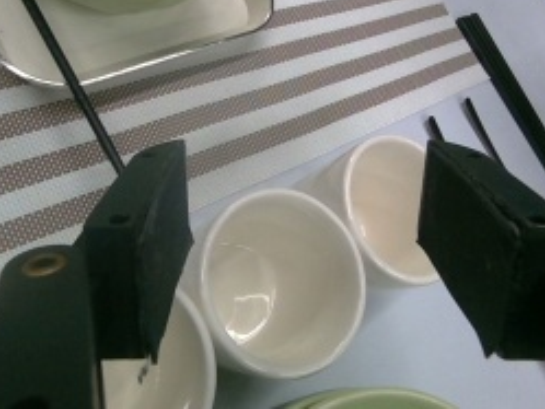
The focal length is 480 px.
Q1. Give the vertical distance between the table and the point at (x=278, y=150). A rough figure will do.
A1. 0 centimeters.

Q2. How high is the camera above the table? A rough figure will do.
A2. 21 centimeters.

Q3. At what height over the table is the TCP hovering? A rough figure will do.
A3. 12 centimeters.

